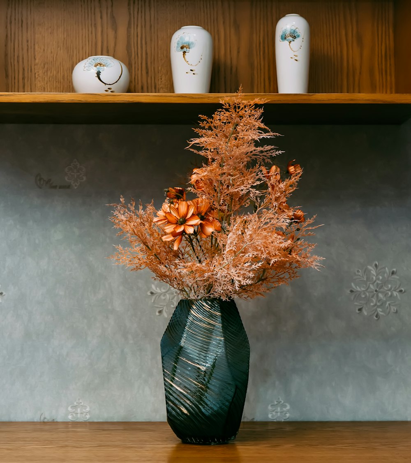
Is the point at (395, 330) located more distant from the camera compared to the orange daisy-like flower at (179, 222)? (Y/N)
Y
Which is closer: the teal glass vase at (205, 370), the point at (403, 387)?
The teal glass vase at (205, 370)
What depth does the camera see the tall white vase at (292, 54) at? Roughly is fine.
165 cm
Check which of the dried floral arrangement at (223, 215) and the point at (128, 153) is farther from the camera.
The point at (128, 153)
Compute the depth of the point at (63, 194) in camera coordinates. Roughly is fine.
184 cm
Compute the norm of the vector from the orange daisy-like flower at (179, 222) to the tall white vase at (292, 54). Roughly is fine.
47 cm
